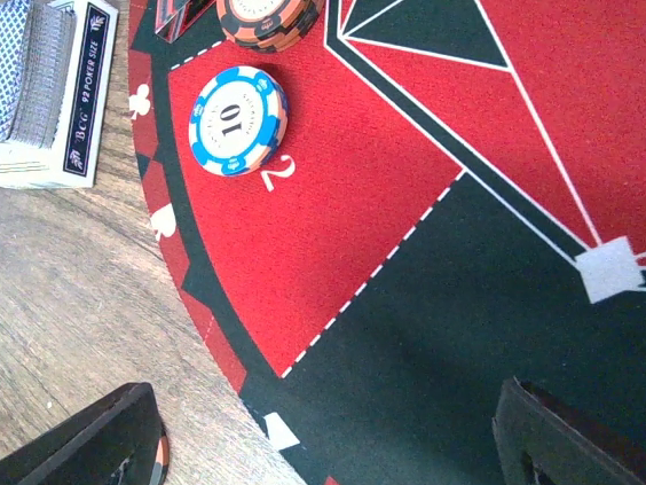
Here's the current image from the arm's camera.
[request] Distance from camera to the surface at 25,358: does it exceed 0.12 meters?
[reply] Yes.
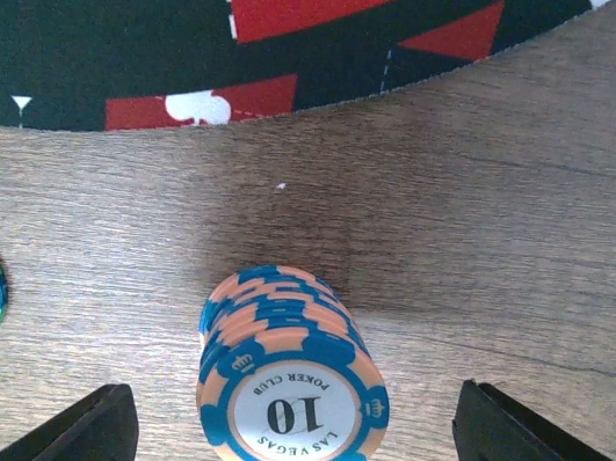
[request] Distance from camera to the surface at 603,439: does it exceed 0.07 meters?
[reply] Yes.
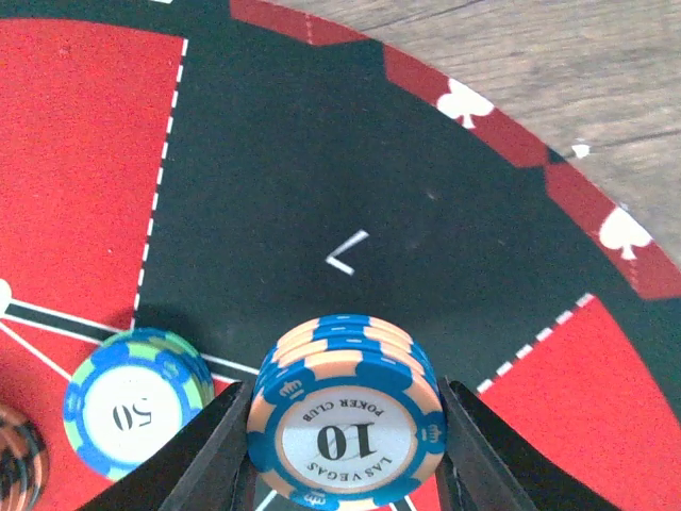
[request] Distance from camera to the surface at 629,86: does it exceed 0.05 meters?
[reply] Yes.
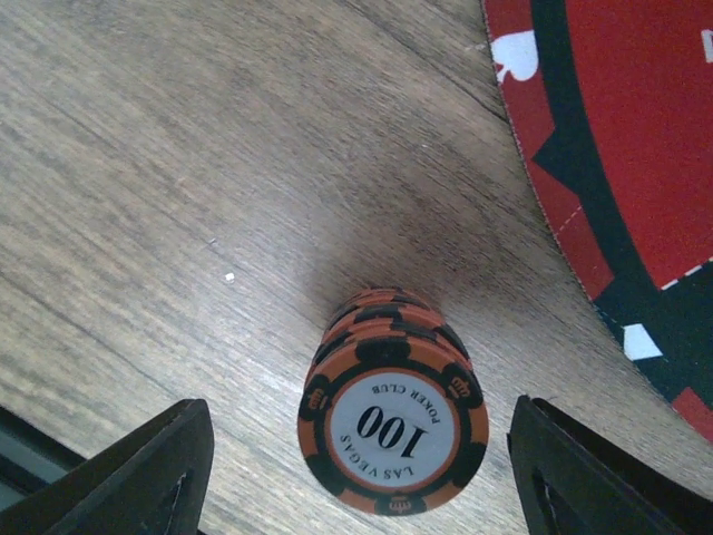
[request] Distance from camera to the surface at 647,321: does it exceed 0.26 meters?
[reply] No.
